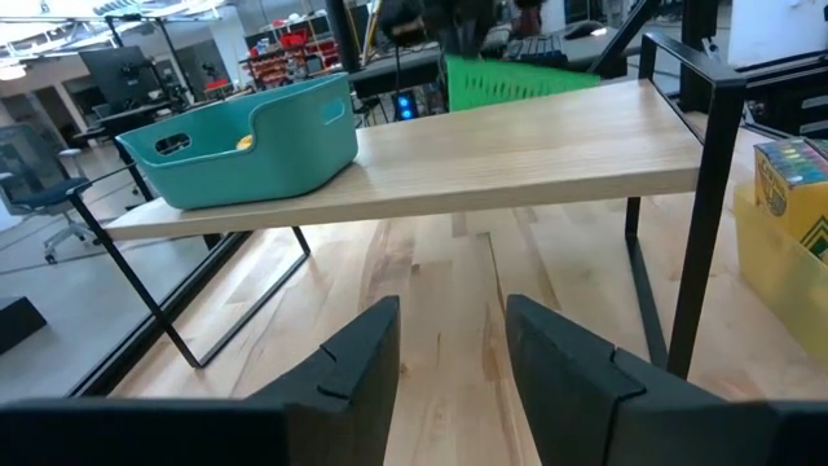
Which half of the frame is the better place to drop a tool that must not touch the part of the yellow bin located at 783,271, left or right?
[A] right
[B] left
[B] left
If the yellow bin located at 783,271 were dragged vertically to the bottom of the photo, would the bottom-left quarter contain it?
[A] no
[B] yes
[A] no
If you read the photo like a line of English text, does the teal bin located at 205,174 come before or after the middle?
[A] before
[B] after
[A] before
